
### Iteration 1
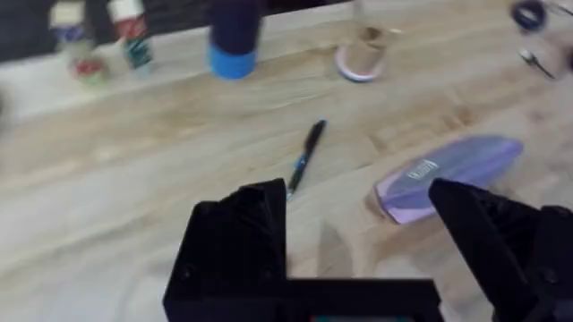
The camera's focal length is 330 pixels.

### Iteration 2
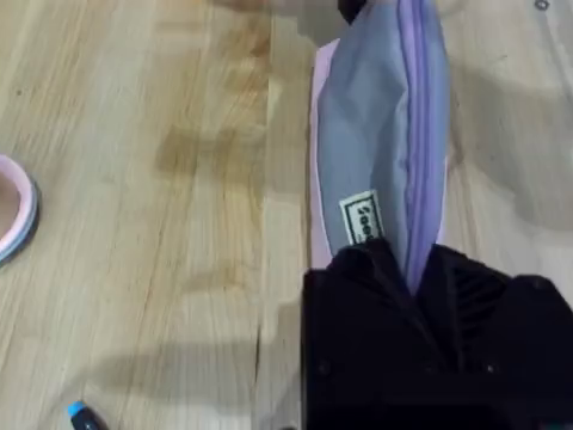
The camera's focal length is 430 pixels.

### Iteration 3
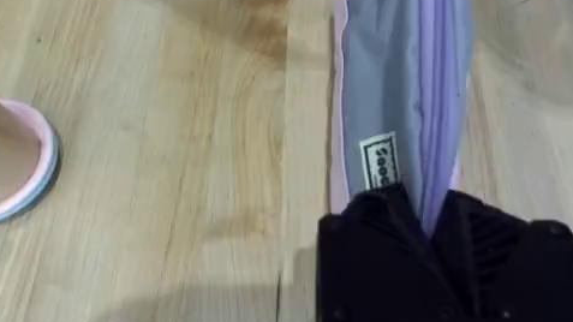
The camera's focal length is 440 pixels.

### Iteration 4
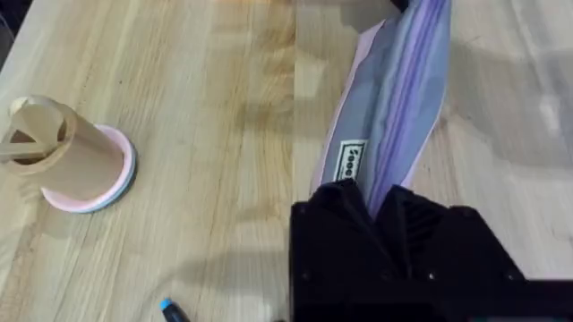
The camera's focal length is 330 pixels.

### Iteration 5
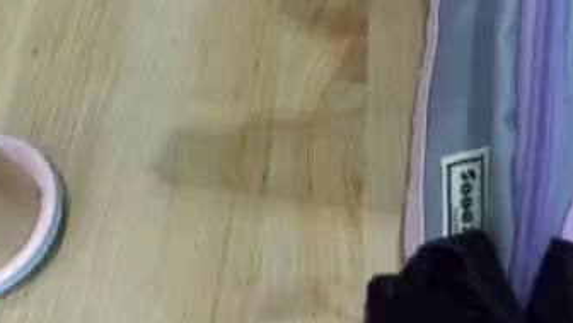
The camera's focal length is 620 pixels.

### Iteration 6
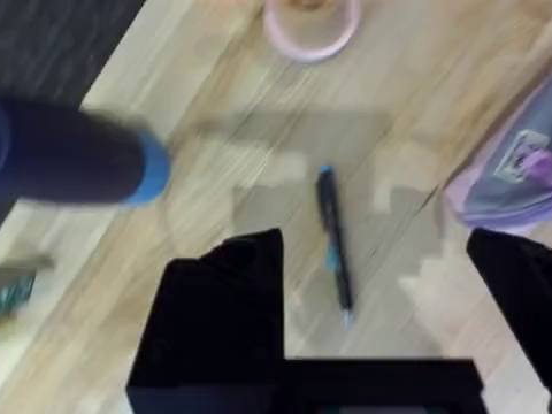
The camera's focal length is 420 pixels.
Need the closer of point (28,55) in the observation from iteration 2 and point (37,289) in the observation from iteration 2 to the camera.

point (37,289) in the observation from iteration 2

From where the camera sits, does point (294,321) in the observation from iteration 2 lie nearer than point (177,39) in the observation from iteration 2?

yes

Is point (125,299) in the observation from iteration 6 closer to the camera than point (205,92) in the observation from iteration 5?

no

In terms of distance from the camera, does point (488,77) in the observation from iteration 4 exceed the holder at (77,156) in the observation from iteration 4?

yes

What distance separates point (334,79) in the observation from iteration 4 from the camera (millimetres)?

316

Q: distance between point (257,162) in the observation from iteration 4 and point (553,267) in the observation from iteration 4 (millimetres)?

239

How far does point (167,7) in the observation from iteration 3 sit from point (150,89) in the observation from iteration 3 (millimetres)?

72

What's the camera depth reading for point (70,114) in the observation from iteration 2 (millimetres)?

308

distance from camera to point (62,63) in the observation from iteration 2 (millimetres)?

326

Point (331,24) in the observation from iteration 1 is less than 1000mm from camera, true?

yes

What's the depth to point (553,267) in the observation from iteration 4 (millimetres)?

238

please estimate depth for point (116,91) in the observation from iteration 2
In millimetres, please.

316

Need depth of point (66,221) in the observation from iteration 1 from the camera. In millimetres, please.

409

